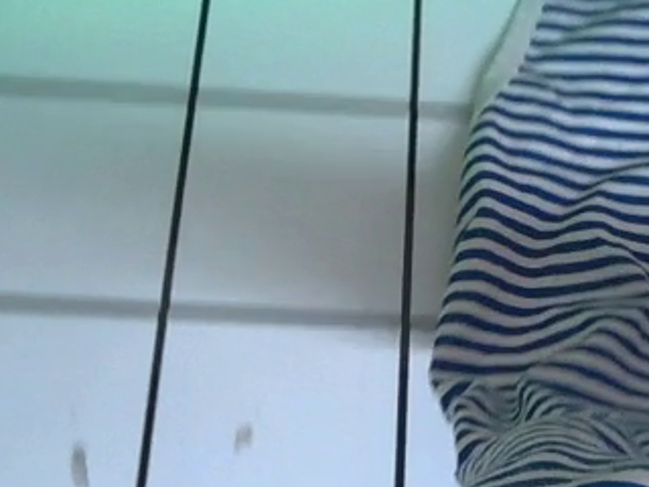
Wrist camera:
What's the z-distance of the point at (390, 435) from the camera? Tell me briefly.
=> Approximately 31.5 cm.
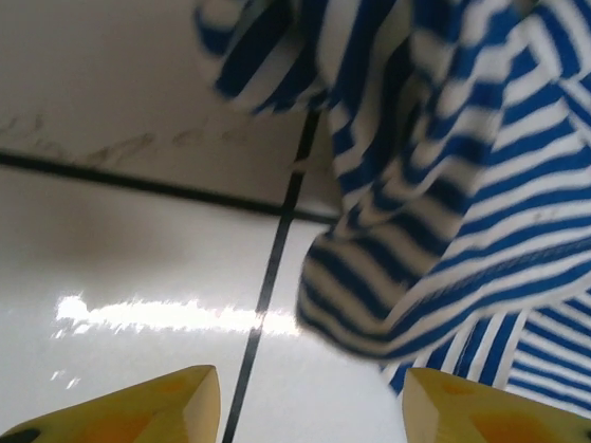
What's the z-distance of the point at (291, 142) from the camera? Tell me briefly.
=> Approximately 12.3 cm.
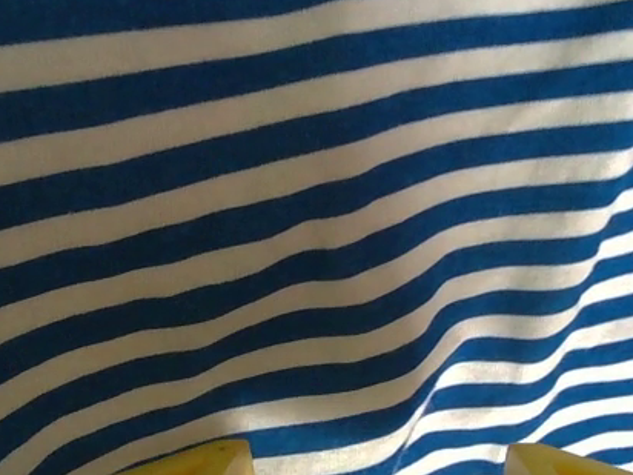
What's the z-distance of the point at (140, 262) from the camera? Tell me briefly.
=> Approximately 8.9 cm.
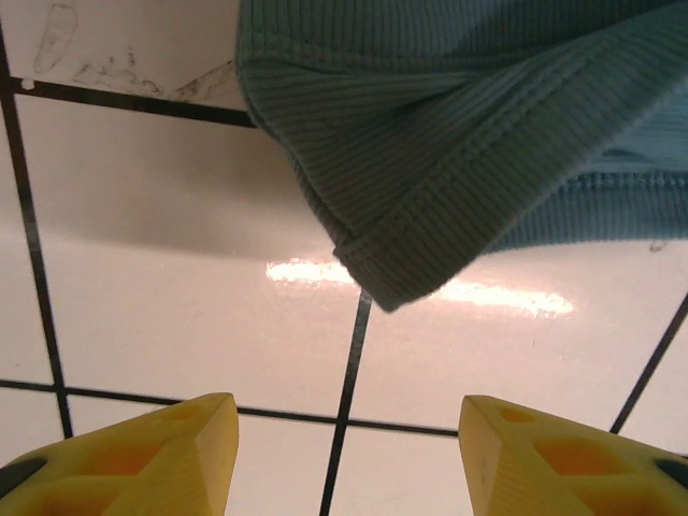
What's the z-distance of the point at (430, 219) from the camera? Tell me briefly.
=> Approximately 9.1 cm.
